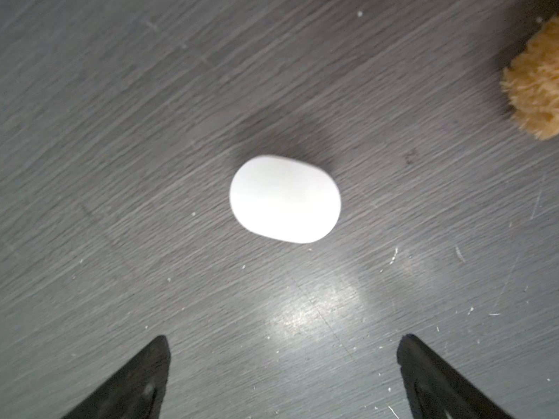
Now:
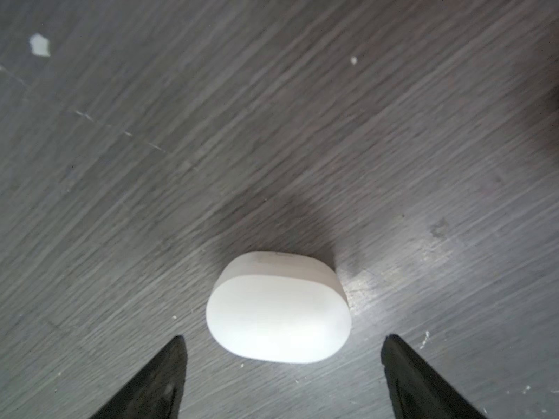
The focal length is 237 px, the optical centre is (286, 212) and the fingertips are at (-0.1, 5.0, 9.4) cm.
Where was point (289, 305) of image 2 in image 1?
[295, 189]
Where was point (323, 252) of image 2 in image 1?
[323, 166]
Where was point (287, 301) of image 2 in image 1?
[294, 185]
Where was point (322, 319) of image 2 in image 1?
[319, 203]
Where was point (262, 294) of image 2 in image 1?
[275, 177]
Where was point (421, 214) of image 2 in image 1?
[398, 143]
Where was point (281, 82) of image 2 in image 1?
[306, 22]
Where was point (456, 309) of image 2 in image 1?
[420, 229]
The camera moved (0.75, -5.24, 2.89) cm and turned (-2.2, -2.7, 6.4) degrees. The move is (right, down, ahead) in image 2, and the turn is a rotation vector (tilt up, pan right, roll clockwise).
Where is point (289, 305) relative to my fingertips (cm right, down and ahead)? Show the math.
Same point in image 1: (295, 189)
Lens distortion: small
Without the rotation = (295, 189) rotated by (2.2, 2.7, -6.4) degrees = (303, 178)
Disparity in y = 178 - 305 = -127 px
Pixels from centre = 178 - 212 = -34 px
Depth = (focal length · move down - pixels from centre · move ahead) / disparity = (237 · (-5.24) - (-34) · 2.89) / (-127) = (-1241.88 - (-98.26)) / (-127) = -1143.62 / (-127) = 9.0 cm
Right of the camera ≈ 0.1 cm
Down from the camera ≈ 3.3 cm
Offset = (right, down, depth) - fingertips = (0.1, 3.3, 9.0) - (-0.1, 5.0, 9.4) = (0.2, -1.7, -0.4) cm
Would closing now pinch that exact spot? maybe
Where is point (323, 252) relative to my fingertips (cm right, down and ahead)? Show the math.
Same point in image 1: (323, 166)
Lens distortion: small
Without the rotation = (323, 166) rotated by (2.2, 2.7, -6.4) degrees = (329, 152)
Disparity in y = 152 - 252 = -100 px
Pixels from centre = 152 - 212 = -60 px
Depth = (focal length · move down - pixels from centre · move ahead) / disparity = (237 · (-5.24) - (-60) · 2.89) / (-100) = (-1241.88 - (-173.4)) / (-100) = -1068.48 / (-100) = 10.7 cm
Right of the camera = (x - centre x) · depth / focal length = (323 - 286) · 10.7 / 237 = 1.7 cm
Down from the camera = (y - centre y) · depth / focal length = (252 - 212) · 10.7 / 237 = 1.8 cm
Offset = (right, down, depth) - fingertips = (1.7, 1.8, 10.7) - (-0.1, 5.0, 9.4) = (1.8, -3.2, 1.3) cm
Would closing now pinch that exact spot? no
